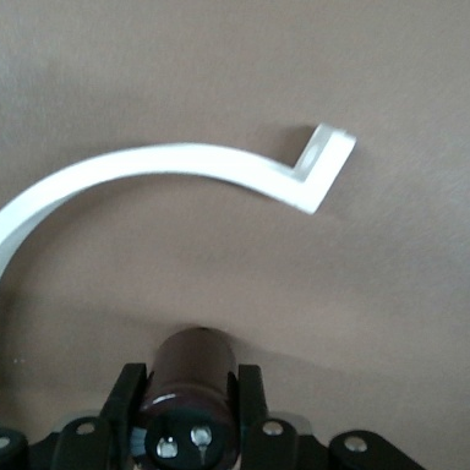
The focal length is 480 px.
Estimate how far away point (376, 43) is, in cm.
15.3
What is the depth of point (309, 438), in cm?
12.3
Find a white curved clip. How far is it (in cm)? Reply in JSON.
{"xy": [67, 192], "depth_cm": 13.6}
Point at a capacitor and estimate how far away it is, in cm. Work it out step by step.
Location: (187, 403)
Edges: (140, 406), (236, 406)
Apparent size = 236 − 140 = 96 px
Real size ≈ 2.6 cm
Distance = focal length × real size ÷ apparent size = 480 × 2.6 ÷ 96 = 13.0 cm
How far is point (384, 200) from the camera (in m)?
0.161
